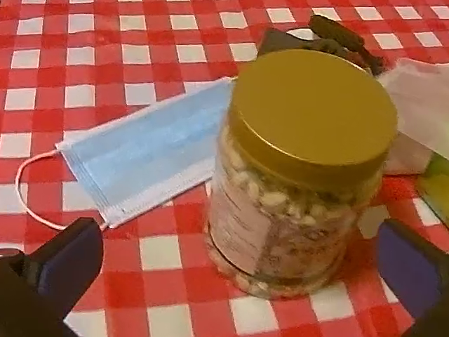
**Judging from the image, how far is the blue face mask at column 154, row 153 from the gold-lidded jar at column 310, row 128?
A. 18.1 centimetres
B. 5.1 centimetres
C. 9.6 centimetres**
A

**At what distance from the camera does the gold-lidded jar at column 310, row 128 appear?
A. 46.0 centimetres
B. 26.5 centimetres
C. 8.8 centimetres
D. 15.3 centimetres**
B

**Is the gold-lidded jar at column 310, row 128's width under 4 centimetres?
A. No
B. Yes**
A

